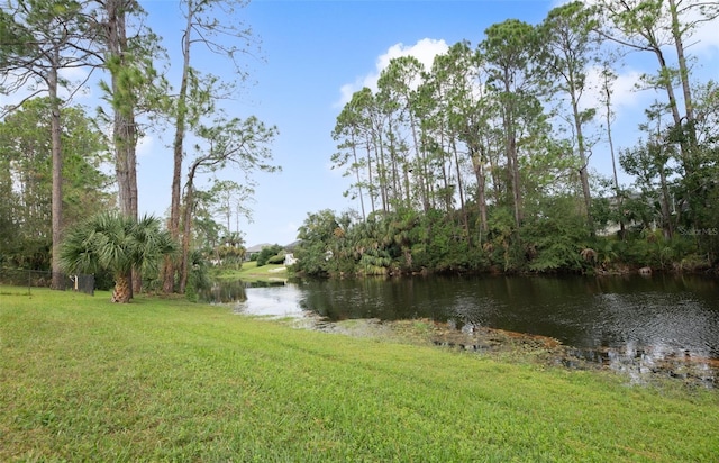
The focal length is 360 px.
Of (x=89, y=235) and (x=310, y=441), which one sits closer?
(x=310, y=441)

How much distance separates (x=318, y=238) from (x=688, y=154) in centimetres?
3558

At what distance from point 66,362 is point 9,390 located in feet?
3.51

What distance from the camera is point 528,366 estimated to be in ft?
23.0

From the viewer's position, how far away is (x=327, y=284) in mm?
33062

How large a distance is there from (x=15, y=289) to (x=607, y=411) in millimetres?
18747

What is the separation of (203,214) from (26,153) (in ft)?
43.4

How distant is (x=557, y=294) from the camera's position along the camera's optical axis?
56.7ft

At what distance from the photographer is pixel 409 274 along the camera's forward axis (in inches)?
1426

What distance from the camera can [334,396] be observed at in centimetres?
425

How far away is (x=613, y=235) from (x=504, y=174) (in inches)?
429

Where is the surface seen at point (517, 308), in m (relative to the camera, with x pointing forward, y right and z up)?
(14.49, 6.35, -3.09)

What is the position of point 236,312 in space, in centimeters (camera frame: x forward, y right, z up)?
(1566, -535, -354)

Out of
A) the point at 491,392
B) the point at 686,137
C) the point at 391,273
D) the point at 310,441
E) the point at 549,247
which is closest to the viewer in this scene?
the point at 310,441

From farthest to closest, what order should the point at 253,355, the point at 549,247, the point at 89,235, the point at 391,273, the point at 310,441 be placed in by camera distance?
the point at 391,273, the point at 549,247, the point at 89,235, the point at 253,355, the point at 310,441

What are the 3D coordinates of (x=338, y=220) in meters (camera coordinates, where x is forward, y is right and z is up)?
(45.91, -2.65, 1.36)

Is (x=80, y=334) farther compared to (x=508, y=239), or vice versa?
(x=508, y=239)

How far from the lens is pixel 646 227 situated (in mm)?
26375

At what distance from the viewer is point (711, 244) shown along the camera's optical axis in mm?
20453

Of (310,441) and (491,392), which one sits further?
(491,392)

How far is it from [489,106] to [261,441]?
3242cm

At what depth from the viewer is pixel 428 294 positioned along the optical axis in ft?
67.5

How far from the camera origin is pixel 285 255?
70375mm
